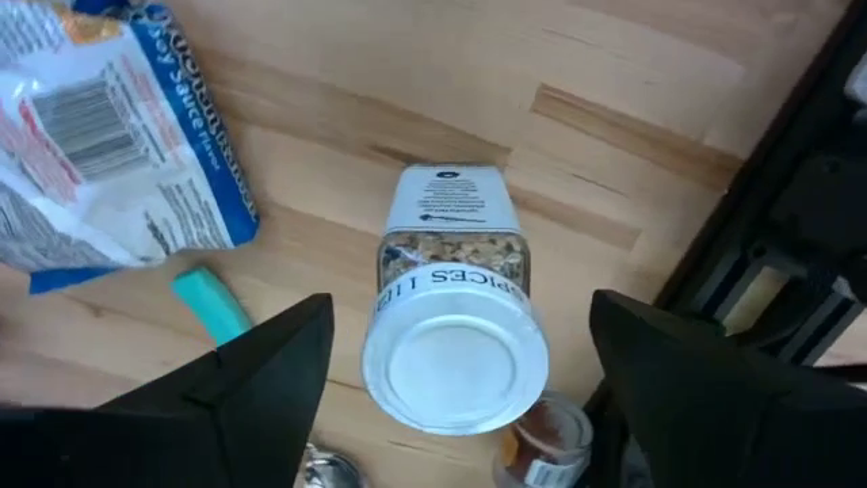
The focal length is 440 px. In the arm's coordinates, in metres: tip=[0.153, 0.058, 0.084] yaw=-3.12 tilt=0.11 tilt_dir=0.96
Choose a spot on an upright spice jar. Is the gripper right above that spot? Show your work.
Upright spice jar: at (454, 323)
Spot straight below the gripper: (474, 317)
Gap right in the picture ~ -0.005 m
Gap up in the picture ~ 0.008 m
Picture right, in the arm's axes = (cos(yaw), sin(yaw)) = (cos(-3.12), sin(-3.12)) = (-1.000, -0.022)
Picture up, in the arm's axes = (-sin(yaw), cos(yaw)) = (0.022, -1.000)
Move = gap right * picture right + gap up * picture up = -0.005 * (-1.000, -0.022) + 0.008 * (0.022, -1.000) = (0.005, -0.008) m
New position = tip + move = (0.153, 0.058) + (0.005, -0.008) = (0.158, 0.050) m
Length of the move = sqrt(0.005**2 + (-0.008)**2) = 0.009 m
Lined up (within 0.02 m)? 0.009 < 0.02, so yes
